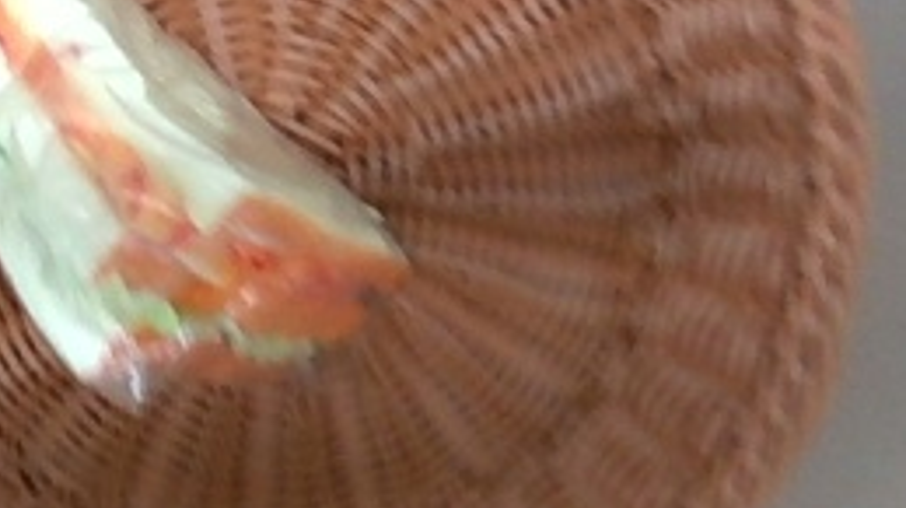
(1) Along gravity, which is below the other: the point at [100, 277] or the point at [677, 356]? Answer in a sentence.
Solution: It's the point at [677, 356].
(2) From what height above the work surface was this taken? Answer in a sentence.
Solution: The camera is at 372 millimeters.
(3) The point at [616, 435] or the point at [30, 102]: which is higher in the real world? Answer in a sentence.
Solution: The point at [30, 102] is higher.
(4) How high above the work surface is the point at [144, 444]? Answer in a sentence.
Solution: Its height is 17 millimeters.
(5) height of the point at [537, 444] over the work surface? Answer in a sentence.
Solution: Its height is 18 millimeters.
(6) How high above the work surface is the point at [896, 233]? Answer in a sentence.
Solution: Its height is 0 millimeters.
